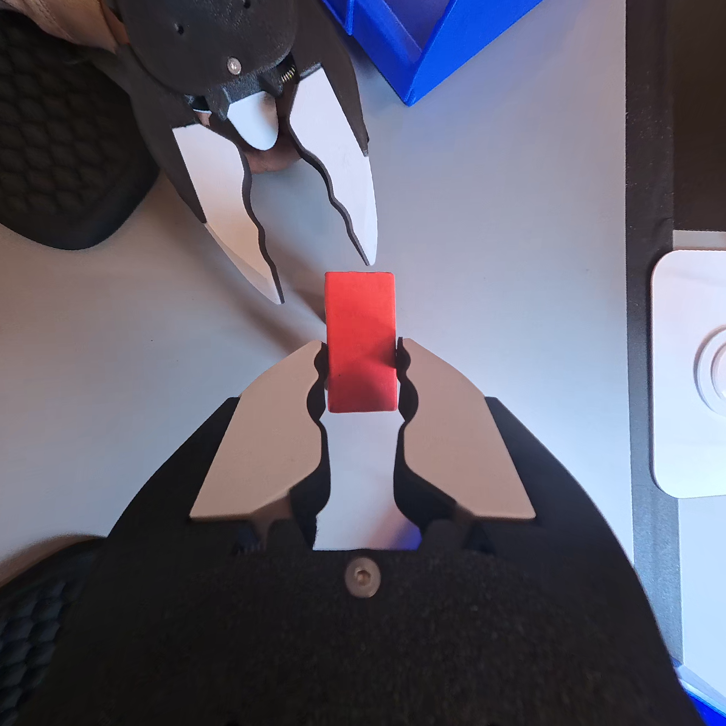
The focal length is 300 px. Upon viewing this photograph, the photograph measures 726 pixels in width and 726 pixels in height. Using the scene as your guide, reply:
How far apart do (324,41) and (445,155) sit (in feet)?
0.489

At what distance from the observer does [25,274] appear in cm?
22.4

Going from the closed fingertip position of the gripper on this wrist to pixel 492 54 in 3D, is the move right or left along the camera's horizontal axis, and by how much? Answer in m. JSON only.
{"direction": "right", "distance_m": 0.111}

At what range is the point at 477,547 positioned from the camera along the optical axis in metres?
0.063

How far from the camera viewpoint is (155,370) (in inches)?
9.24

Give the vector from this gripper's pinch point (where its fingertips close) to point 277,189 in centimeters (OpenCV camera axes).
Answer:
(-6.8, -13.0, 9.9)

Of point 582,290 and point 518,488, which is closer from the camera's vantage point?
point 518,488

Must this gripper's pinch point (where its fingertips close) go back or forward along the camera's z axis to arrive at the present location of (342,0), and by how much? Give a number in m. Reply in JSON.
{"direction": "forward", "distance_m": 0.063}

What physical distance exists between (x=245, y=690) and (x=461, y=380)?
86 mm

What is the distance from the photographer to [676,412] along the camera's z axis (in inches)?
10.98

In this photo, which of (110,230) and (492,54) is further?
(492,54)

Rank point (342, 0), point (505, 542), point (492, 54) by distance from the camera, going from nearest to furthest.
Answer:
point (505, 542) < point (342, 0) < point (492, 54)

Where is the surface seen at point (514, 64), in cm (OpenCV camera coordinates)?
(13.1, -25.7, 26.3)

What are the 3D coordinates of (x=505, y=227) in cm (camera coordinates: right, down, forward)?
(12.4, -11.8, 26.4)

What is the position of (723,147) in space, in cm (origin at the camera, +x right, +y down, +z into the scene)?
(33.8, -20.2, 28.5)

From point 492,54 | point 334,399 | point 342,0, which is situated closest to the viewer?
point 334,399

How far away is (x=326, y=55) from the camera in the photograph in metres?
0.142

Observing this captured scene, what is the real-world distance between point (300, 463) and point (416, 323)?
0.662 ft

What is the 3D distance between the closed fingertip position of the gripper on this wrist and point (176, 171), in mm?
124

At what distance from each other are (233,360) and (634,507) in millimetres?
379

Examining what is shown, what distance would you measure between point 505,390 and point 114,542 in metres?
0.270

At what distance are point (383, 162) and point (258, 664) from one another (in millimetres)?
297

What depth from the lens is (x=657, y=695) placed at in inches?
1.61

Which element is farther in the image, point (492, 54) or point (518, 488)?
point (492, 54)

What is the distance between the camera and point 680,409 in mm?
279

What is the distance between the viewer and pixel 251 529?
0.205ft

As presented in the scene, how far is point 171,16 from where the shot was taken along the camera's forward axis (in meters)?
0.126
